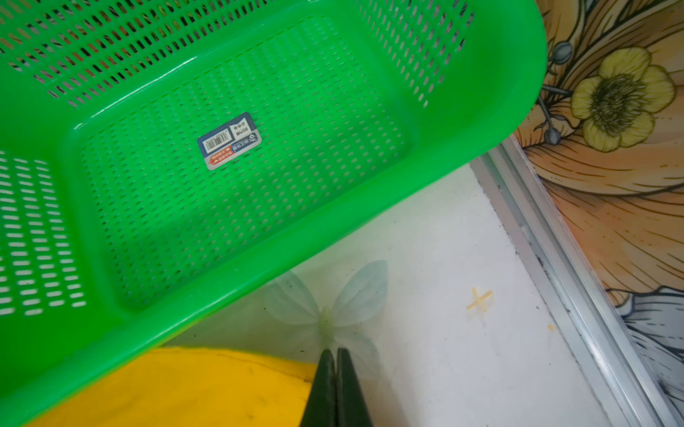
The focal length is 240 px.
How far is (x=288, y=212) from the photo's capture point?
0.681 ft

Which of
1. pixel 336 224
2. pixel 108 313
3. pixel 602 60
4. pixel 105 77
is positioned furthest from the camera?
pixel 105 77

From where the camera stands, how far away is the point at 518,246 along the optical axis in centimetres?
19.5

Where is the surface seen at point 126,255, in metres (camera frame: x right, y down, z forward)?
(-0.184, 0.024, 0.210)

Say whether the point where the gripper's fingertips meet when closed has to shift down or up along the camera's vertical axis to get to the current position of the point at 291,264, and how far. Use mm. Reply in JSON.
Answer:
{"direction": "up", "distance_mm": 34}

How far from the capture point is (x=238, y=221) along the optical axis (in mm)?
209

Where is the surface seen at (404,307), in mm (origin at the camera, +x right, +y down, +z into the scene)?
(55, 61, 191)

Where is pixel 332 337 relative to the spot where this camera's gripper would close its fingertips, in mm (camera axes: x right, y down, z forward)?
(-1, 33, 96)

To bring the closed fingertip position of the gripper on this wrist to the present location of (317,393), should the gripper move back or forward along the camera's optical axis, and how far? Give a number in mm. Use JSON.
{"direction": "back", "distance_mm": 24}

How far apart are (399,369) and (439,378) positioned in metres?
0.03

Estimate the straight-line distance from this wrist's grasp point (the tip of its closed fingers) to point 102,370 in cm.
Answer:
9.9

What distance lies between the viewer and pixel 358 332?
0.623ft

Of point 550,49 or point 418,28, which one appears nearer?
point 418,28

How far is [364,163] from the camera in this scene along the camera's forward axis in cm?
21.0

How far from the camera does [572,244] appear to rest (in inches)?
9.36

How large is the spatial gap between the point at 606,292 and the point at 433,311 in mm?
184

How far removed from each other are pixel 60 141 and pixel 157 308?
238 mm

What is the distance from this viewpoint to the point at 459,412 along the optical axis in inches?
6.91

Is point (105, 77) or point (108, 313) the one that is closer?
point (108, 313)

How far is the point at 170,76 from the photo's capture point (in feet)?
0.77

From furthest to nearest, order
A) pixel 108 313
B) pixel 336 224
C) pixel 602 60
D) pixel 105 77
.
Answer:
pixel 105 77
pixel 108 313
pixel 602 60
pixel 336 224

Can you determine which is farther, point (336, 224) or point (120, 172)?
point (120, 172)

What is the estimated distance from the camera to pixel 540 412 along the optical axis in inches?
6.79

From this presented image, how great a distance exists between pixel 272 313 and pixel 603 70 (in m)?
0.30

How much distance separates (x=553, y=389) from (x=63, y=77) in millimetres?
456

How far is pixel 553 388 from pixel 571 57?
23.6 centimetres

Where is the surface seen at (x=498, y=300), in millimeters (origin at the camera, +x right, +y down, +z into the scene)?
(128, 55, 188)
